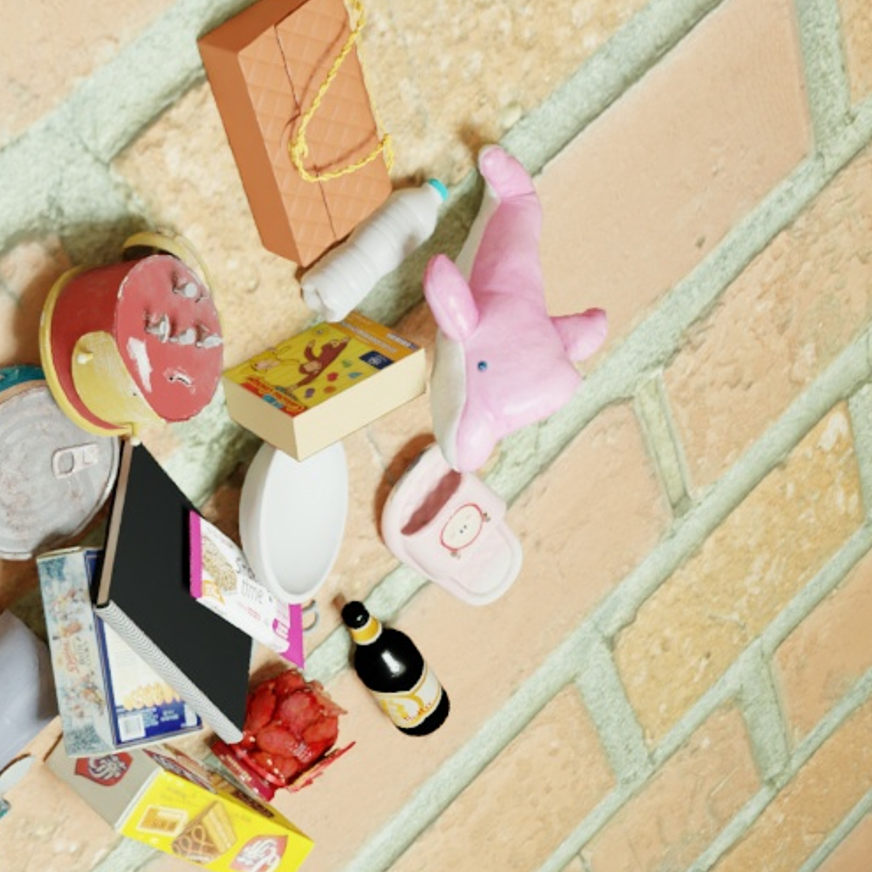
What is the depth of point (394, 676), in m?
1.432
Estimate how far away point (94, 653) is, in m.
1.156
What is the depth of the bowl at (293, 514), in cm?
127.7
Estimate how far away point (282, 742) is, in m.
1.344
